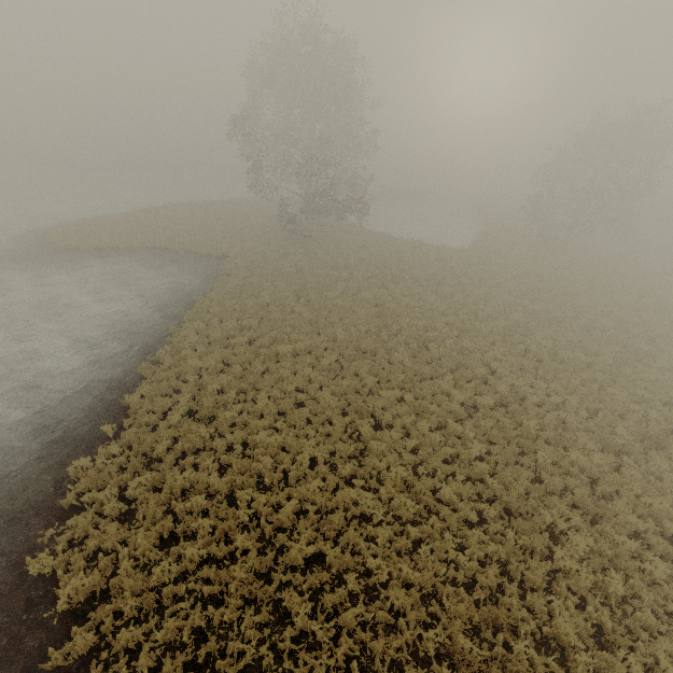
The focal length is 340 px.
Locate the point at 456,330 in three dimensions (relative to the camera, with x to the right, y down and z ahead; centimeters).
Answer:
(720, -40, 2080)

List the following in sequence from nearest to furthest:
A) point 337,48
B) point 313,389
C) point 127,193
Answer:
point 313,389, point 337,48, point 127,193

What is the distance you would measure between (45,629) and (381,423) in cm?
1081

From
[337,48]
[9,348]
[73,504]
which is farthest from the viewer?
[337,48]

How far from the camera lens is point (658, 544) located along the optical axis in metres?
10.3

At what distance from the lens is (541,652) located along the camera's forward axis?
316 inches

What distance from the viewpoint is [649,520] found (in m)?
10.8

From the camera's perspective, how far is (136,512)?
1007 cm

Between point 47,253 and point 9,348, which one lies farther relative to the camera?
point 47,253

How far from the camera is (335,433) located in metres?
12.6

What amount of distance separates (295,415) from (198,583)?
5924 mm

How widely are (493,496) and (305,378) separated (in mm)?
8500

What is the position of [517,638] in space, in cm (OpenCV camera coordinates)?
(428, 712, 823)

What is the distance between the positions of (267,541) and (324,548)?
164cm

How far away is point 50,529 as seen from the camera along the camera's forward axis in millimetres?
9343

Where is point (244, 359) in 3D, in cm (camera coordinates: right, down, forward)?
(-441, 108, 1658)

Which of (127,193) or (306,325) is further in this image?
(127,193)

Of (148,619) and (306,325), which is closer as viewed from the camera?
(148,619)

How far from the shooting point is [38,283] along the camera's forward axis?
2270 centimetres

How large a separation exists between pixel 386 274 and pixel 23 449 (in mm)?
23987

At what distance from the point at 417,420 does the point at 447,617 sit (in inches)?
257
